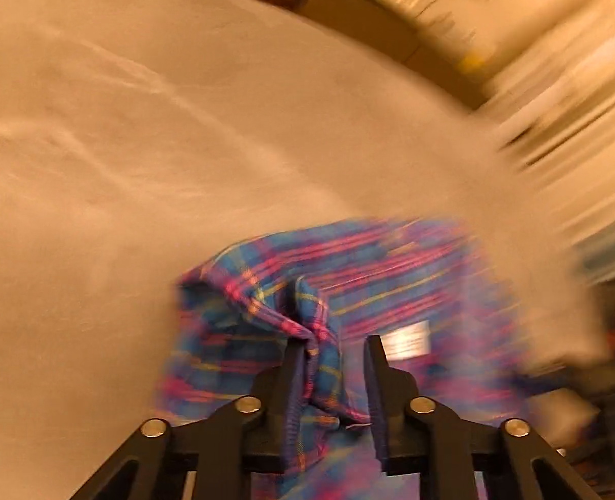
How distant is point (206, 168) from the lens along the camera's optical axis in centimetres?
19.1

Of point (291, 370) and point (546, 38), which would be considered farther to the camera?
point (546, 38)

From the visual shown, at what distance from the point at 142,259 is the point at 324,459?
139mm

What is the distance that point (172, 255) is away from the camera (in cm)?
15.9

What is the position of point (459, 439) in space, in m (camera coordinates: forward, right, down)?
(0.059, 0.035, 0.045)

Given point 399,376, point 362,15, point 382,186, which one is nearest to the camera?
point 399,376

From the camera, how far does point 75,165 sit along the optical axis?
0.142 m

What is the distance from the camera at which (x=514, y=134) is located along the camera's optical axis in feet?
5.375

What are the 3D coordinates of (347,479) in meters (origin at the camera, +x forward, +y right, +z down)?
(0.132, 0.018, 0.119)

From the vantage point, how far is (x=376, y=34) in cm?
120.2

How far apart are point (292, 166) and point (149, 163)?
10.7cm

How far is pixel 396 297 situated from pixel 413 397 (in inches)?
4.83

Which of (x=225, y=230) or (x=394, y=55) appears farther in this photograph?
(x=394, y=55)

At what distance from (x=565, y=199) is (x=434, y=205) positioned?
70.87 inches

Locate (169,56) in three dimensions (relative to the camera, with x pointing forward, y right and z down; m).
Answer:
(0.216, -0.122, -0.166)

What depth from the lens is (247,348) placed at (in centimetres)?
14.0

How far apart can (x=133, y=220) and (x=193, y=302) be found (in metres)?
0.059

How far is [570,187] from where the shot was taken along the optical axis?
1.395m

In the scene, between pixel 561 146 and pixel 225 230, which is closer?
pixel 225 230

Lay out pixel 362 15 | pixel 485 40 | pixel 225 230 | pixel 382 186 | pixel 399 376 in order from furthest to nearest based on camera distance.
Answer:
pixel 485 40 → pixel 362 15 → pixel 382 186 → pixel 225 230 → pixel 399 376

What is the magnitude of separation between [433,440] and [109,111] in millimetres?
238

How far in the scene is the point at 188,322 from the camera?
138mm

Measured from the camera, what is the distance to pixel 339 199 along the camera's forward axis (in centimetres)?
24.8
